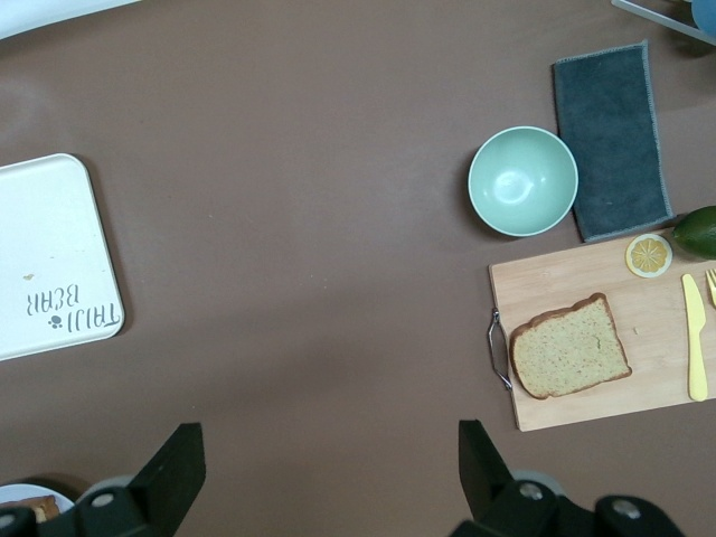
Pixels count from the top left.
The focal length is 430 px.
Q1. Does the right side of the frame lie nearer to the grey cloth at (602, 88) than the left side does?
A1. Yes.

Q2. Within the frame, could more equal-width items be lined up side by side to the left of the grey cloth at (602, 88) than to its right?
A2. Yes.

